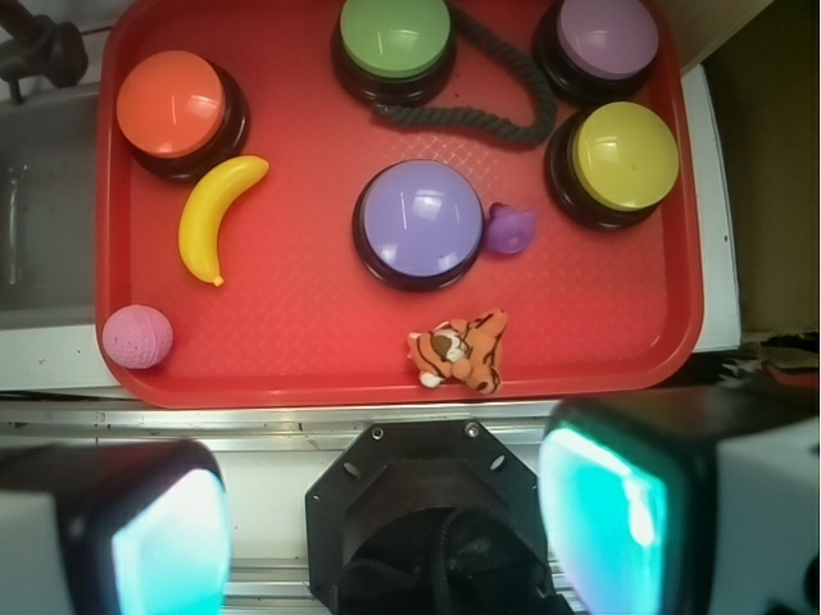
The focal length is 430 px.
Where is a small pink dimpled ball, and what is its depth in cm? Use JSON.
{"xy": [139, 336], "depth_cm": 25.7}
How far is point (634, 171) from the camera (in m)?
0.26
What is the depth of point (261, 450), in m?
0.28
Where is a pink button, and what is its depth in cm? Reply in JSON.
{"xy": [604, 42], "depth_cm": 26.4}
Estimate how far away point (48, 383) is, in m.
0.29
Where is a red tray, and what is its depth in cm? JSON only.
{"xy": [295, 367], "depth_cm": 28.8}
